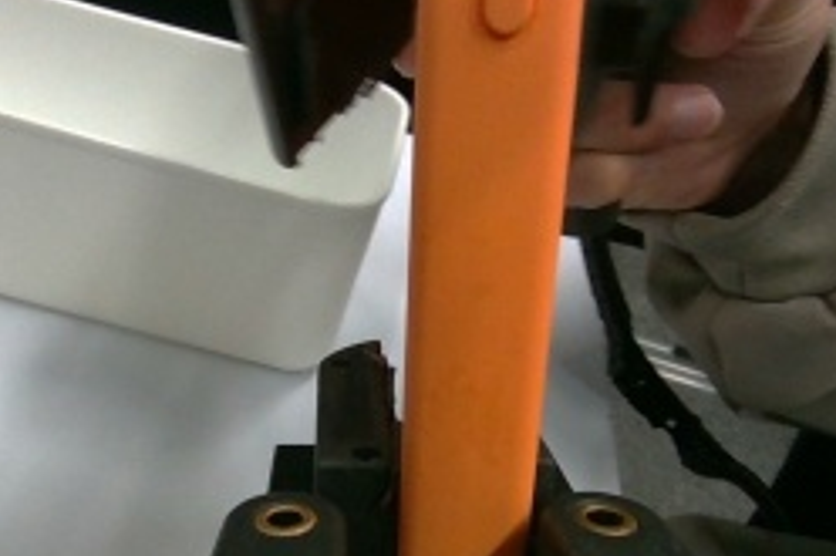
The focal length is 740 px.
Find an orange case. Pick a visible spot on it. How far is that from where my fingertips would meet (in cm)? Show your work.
Where the fingertips would meet: at (396, 430), depth ≈ 11.4 cm
Orange case: at (500, 21), depth ≈ 6.0 cm
Ahead = object depth − fingertip depth = 6.0 − 11.4 = -5.4 cm
Right of the fingertips ≈ 0.4 cm
Down from the fingertips ≈ -3.7 cm
Distance = √(ahead² + right² + down²) = √((-5.4)² + 0.4² + (-3.7)²) = 6.6 cm
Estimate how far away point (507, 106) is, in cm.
6.4
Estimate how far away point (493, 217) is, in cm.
6.7
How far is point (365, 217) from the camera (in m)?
0.254
